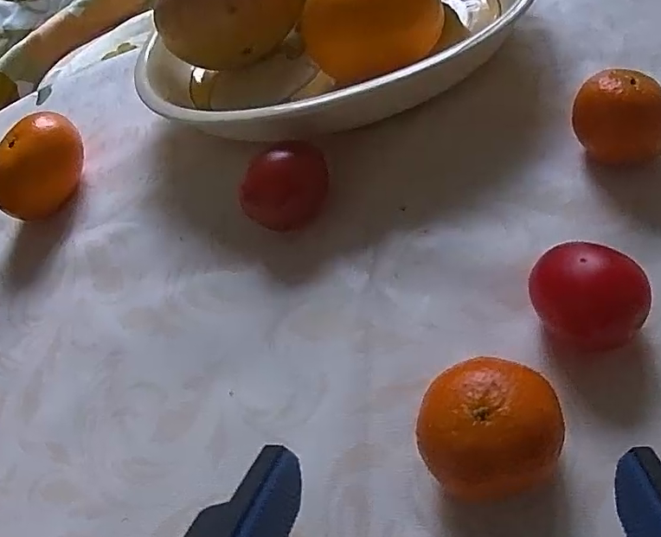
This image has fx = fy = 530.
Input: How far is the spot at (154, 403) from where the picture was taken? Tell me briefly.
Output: Roughly 174 millimetres from the viewpoint.
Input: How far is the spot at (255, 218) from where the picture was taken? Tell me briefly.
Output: Roughly 189 millimetres from the viewpoint.
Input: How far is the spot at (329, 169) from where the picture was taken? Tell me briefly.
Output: Roughly 207 millimetres from the viewpoint.
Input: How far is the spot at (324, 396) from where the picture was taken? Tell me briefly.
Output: Roughly 156 millimetres from the viewpoint.
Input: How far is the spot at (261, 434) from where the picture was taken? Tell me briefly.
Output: Roughly 155 millimetres from the viewpoint.
